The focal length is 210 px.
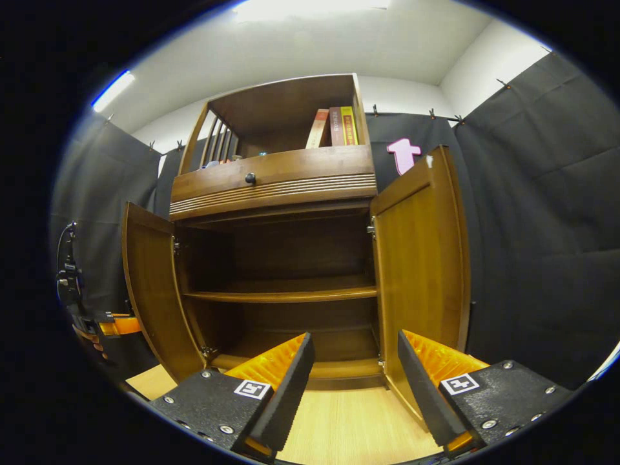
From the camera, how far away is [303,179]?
1.528ft

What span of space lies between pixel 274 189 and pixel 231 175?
135mm

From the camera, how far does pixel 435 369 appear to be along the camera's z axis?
0.237 ft

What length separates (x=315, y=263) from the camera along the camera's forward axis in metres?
0.86

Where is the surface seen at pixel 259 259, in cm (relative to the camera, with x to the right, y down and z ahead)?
(-23.0, 13.3, 90.2)

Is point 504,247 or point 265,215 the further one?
point 504,247

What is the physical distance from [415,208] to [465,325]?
173mm

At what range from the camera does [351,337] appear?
771 mm

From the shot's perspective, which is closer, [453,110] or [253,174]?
[253,174]

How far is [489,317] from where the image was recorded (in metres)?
0.70

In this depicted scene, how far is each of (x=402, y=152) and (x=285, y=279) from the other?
3.181 ft

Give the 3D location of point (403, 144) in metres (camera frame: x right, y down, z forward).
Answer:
(0.520, -0.591, 1.009)

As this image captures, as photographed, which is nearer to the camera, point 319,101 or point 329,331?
point 319,101

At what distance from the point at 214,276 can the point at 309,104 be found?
886mm

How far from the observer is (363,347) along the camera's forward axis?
0.67 meters

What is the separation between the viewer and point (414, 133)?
3.329ft

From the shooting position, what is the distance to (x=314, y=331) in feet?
2.88

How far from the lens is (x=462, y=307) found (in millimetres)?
141

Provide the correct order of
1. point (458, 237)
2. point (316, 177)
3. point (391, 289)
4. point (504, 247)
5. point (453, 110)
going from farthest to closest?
1. point (453, 110)
2. point (504, 247)
3. point (316, 177)
4. point (391, 289)
5. point (458, 237)

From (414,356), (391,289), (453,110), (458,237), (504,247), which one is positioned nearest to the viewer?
(414,356)

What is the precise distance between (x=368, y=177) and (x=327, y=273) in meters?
0.53

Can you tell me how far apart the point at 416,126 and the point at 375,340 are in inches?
53.80

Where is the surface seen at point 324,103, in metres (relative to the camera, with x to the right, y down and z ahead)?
(0.033, -0.631, 0.733)
